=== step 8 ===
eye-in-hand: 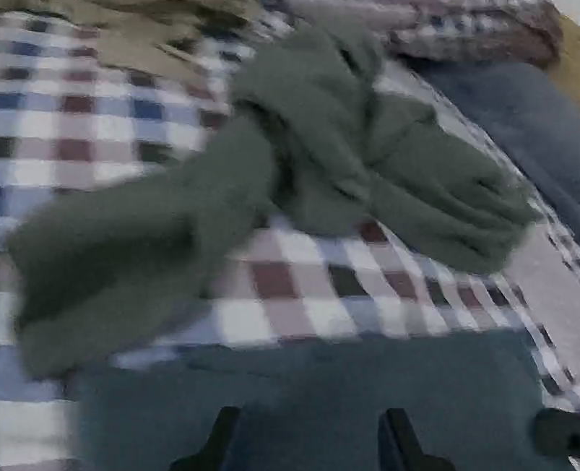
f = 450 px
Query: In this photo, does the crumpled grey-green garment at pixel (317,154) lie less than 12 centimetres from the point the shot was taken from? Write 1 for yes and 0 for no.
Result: 0
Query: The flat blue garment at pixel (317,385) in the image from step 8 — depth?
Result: Approx. 17.6 centimetres
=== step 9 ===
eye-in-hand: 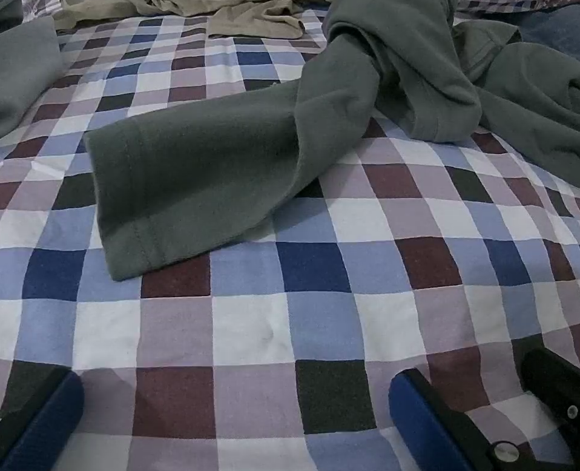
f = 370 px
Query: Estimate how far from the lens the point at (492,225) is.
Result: Approx. 17.0 centimetres
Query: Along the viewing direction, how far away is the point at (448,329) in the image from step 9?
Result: Approx. 12.6 centimetres
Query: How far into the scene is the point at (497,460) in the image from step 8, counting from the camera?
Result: Approx. 17.5 centimetres
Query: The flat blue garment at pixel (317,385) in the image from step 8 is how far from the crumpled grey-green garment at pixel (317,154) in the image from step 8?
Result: Approx. 14.3 centimetres
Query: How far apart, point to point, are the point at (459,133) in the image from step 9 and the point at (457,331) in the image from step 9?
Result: Approx. 13.4 centimetres
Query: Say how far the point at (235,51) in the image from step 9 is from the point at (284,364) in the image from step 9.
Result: Approx. 25.6 centimetres
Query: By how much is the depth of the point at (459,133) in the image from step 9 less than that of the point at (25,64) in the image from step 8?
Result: 7.4 centimetres
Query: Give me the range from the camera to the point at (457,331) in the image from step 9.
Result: Approx. 12.6 centimetres
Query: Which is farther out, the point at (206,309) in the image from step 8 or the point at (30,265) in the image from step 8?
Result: The point at (206,309) in the image from step 8
